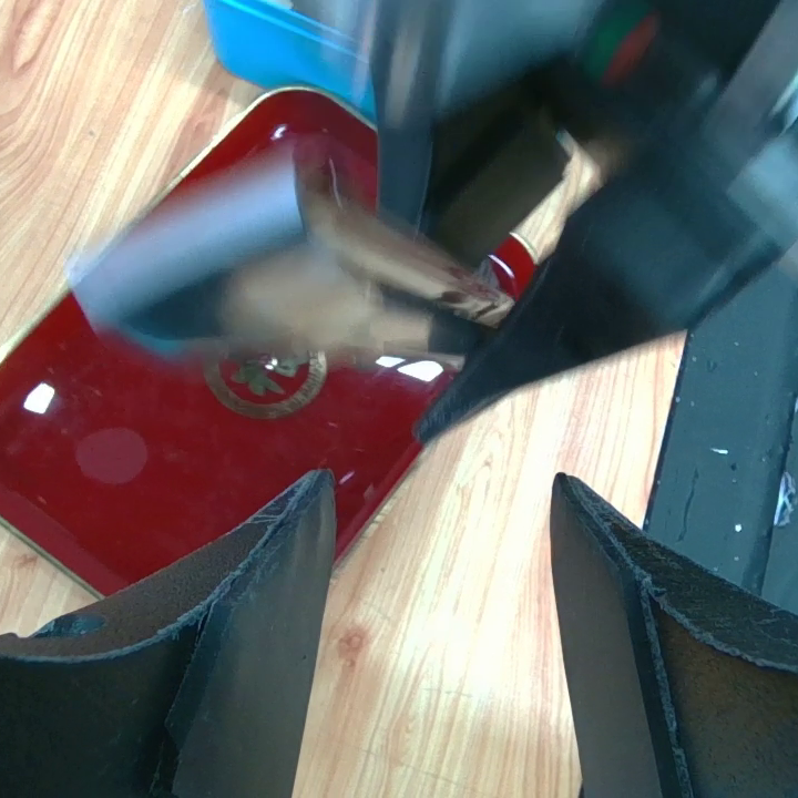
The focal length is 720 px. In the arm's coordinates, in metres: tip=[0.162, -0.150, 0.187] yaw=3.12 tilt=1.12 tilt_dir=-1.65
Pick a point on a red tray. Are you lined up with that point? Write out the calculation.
Red tray: pixel (110, 449)
Where the gripper would land, going straight down: (394, 542)
Offset right in the picture ≈ -0.126 m
Offset up in the picture ≈ 0.037 m
Picture right, in the arm's axes = (cos(yaw), sin(yaw)) = (cos(3.12), sin(3.12)) = (-1.000, 0.022)
Picture up, in the arm's axes = (-sin(yaw), cos(yaw)) = (-0.022, -1.000)
Move = offset right × picture right + offset up × picture up = -0.126 × (-1.000, 0.022) + 0.037 × (-0.022, -1.000) = (0.125, -0.040) m
New position = tip + move = (0.162, -0.150) + (0.125, -0.040) = (0.287, -0.190) m
Length of the move = √(0.125² + (-0.040)²) = 0.131 m
Lined up (within 0.02 m)? 0.131 ≥ 0.02, so no
